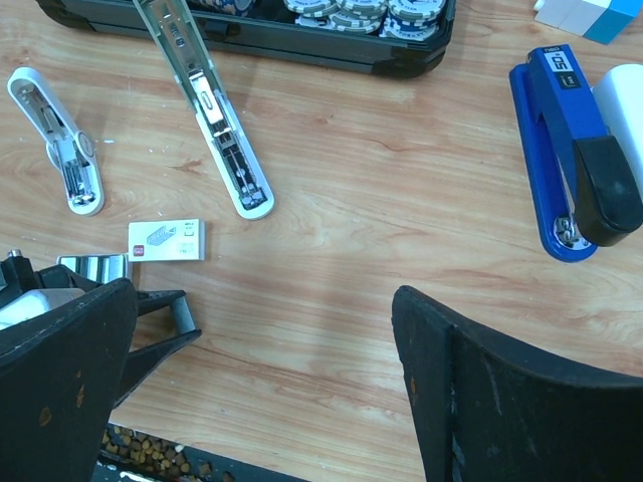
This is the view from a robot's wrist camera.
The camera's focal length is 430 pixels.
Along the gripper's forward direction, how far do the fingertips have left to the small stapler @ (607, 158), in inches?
4.8
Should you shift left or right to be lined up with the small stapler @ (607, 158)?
right
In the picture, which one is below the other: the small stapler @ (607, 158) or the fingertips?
the fingertips
